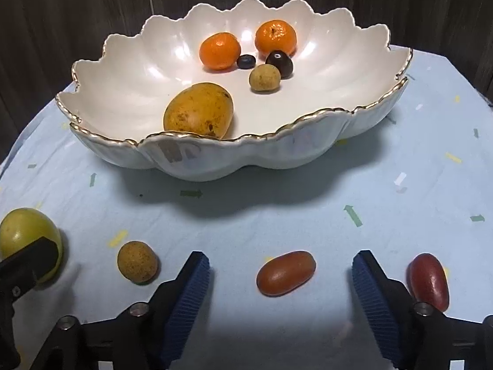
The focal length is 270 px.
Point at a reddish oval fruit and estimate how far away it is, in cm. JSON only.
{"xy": [285, 273], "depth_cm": 12.1}
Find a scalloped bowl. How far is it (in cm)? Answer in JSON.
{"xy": [206, 162], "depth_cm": 12.0}
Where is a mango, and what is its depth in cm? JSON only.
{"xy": [198, 110], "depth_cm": 16.4}
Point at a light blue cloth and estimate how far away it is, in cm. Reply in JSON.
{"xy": [364, 342], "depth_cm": 10.7}
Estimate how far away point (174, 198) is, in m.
0.166
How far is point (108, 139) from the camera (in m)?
0.112
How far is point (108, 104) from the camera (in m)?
0.196
